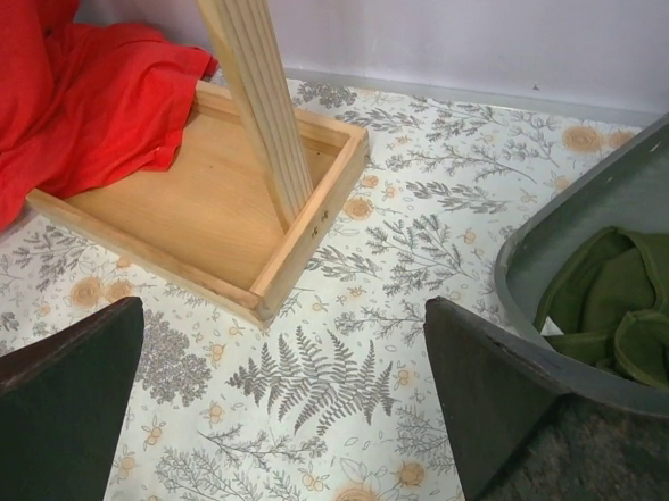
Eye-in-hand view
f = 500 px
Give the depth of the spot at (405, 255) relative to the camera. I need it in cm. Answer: Looks like 51.9 centimetres.
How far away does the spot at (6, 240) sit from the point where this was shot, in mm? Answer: Depth: 583 millimetres.
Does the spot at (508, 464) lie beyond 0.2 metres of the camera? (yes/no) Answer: No.
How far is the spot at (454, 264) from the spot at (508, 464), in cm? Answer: It's about 42.1 centimetres.
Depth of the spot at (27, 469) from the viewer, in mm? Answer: Somewhere near 79 millimetres.
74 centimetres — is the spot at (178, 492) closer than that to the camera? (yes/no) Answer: Yes.
